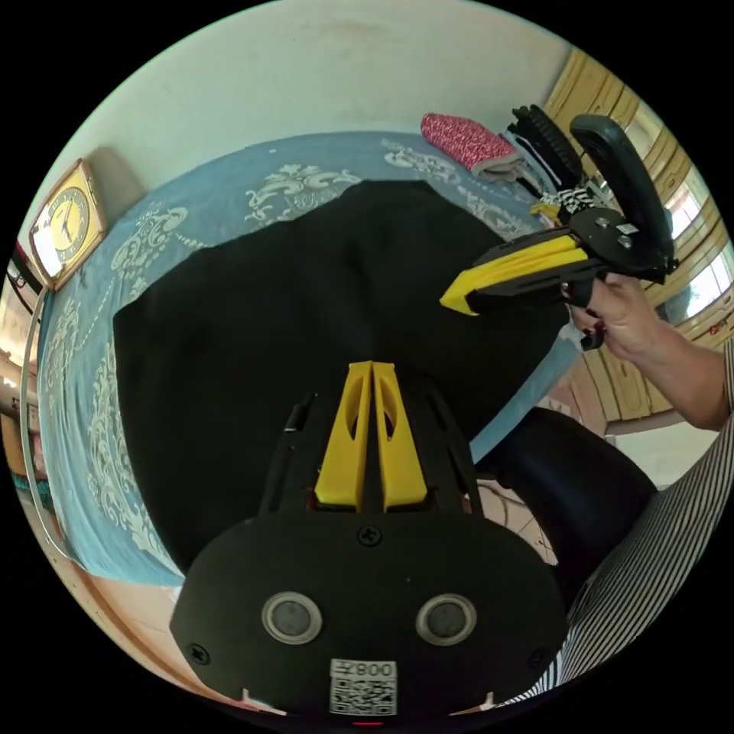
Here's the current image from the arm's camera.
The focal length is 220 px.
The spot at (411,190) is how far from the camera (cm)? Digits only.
33.3
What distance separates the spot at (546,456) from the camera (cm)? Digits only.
24.7
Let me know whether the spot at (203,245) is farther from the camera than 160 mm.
yes
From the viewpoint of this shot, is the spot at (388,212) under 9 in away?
no
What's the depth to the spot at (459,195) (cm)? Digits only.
46.8
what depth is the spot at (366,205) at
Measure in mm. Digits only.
304
